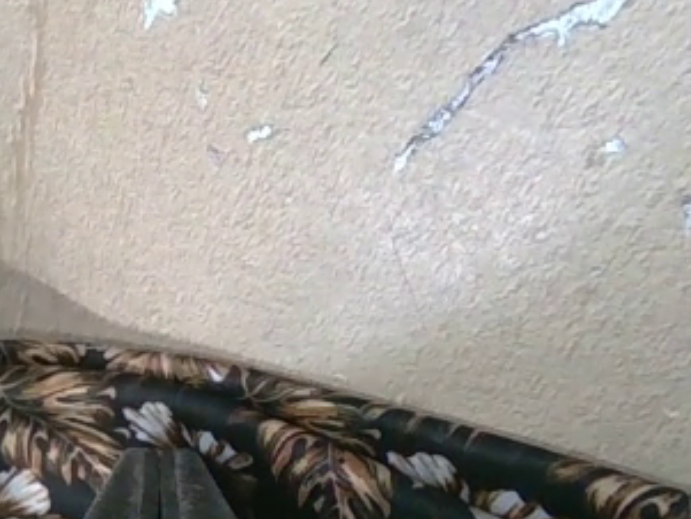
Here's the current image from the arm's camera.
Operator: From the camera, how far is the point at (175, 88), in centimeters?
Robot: 13.3
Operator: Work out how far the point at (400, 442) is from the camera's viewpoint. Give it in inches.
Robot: 4.9
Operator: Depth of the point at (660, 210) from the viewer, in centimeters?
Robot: 10.6
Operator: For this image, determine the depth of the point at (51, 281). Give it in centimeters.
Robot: 15.6
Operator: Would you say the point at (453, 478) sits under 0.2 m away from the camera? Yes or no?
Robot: Yes
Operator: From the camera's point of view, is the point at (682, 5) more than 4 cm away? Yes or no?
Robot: Yes
